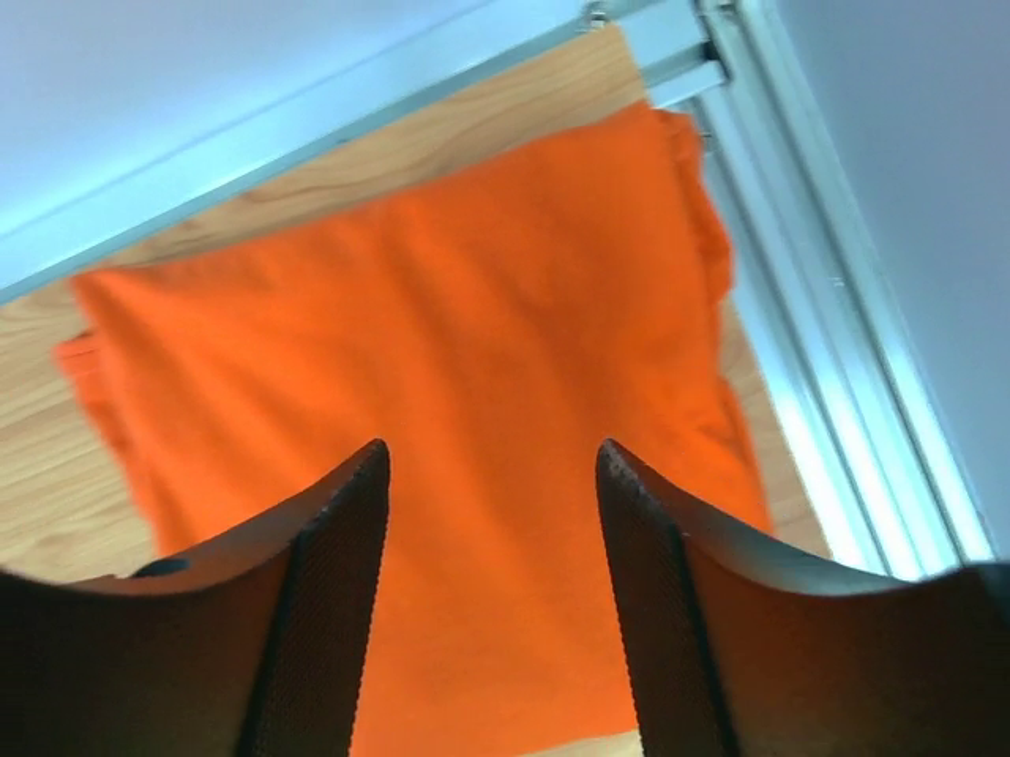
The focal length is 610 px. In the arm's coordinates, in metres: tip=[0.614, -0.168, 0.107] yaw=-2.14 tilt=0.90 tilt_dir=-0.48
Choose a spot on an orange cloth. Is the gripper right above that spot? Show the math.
Orange cloth: pixel (507, 314)
Where the gripper would land: (519, 437)
Error right in the image ≈ -0.005 m
Error up in the image ≈ 0.044 m
Image right, in the arm's axes = (cos(yaw), sin(yaw)) = (cos(-2.14), sin(-2.14)) = (-0.539, -0.842)
Image up, in the arm's axes = (-sin(yaw), cos(yaw)) = (0.842, -0.539)
Move = error right · image right + error up · image up = -0.005 · (-0.539, -0.842) + 0.044 · (0.842, -0.539) = (0.040, -0.020) m
Target = tip + move = (0.614, -0.168) + (0.040, -0.020) = (0.654, -0.188) m
Length of the move = √(0.040² + (-0.020)²) = 0.045 m
Lined up (within 0.02 m)? 0.045 ≥ 0.02, so no
